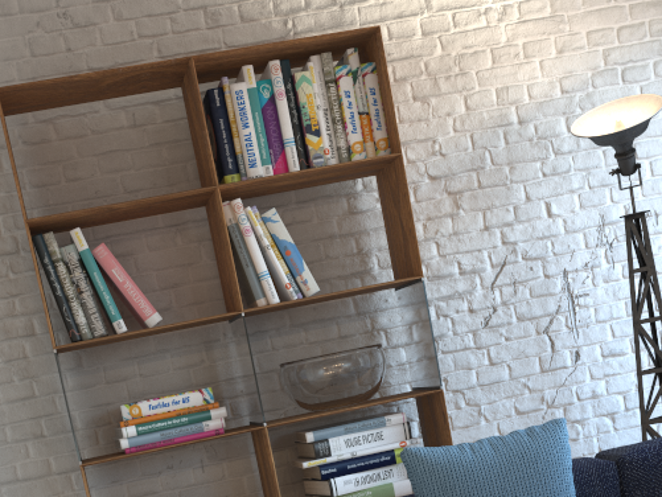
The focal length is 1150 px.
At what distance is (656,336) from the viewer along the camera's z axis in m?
4.48

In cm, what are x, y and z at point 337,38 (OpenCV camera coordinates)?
(2, -69, 429)

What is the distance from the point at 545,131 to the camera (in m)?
4.81

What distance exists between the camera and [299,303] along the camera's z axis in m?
4.22

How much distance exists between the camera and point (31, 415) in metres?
4.26

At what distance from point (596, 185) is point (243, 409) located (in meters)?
1.66

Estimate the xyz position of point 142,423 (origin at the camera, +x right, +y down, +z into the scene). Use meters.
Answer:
(-0.66, 0.59, 4.00)

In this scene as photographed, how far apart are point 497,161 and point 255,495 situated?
1.60 m

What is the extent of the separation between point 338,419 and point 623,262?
1316 millimetres

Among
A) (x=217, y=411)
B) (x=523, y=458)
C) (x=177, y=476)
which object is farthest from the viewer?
(x=177, y=476)

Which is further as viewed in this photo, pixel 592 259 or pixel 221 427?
pixel 592 259

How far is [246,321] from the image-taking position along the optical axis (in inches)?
176

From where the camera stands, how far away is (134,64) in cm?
451

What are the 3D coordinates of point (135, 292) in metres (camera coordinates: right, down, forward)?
(-0.68, 0.15, 4.08)

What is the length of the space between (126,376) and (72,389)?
21cm

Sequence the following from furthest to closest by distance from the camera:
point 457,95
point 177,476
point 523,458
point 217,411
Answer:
point 457,95 > point 177,476 > point 217,411 > point 523,458

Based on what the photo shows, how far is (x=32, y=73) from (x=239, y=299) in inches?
45.5

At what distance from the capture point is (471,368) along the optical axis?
463 centimetres

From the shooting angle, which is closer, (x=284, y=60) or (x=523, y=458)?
(x=523, y=458)

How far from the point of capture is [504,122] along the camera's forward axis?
4780 mm

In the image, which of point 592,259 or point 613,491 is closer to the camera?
point 613,491

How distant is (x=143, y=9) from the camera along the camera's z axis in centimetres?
454

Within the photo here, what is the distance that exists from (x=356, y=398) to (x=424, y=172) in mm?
989
